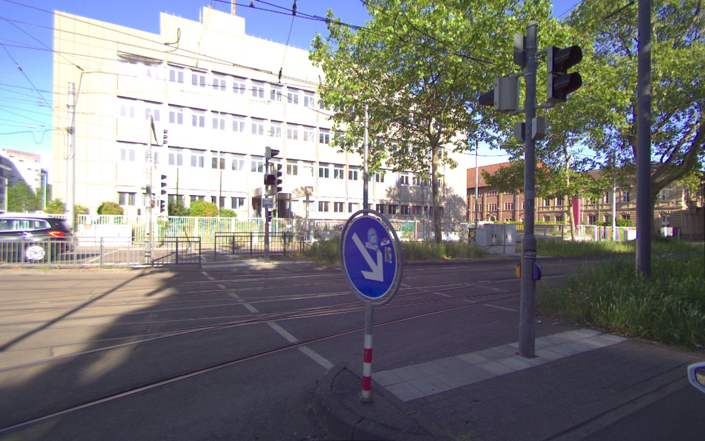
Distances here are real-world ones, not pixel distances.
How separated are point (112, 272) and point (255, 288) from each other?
5.16m

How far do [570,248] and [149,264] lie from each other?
19855 mm

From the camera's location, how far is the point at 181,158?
42114mm

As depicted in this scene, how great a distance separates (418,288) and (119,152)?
152 ft

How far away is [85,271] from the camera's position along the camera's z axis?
1065 centimetres

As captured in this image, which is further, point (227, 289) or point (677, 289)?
point (227, 289)

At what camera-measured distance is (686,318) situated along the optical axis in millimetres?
4787

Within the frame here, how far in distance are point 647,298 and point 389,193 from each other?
167ft

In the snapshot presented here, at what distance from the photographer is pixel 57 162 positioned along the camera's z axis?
36298mm

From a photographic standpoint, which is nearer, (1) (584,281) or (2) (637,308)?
(2) (637,308)

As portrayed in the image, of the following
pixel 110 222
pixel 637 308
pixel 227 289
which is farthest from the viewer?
pixel 110 222

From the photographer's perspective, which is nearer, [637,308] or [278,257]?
[637,308]

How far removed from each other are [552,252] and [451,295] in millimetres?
13016

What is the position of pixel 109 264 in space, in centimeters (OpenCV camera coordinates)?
(-805, 130, 1183)

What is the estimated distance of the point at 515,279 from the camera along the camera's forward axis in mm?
4207

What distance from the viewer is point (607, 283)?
6275mm

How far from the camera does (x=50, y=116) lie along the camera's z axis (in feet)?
118

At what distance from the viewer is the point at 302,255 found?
48.5 ft

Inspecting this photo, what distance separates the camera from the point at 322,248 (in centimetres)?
1441

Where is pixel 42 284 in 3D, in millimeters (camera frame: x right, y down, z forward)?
(-7457, 1406, 8620)

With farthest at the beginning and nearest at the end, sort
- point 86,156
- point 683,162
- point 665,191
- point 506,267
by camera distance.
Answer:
point 665,191, point 86,156, point 683,162, point 506,267

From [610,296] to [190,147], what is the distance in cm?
4482

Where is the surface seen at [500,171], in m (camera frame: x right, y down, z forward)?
(10.10, -3.44, 25.16)
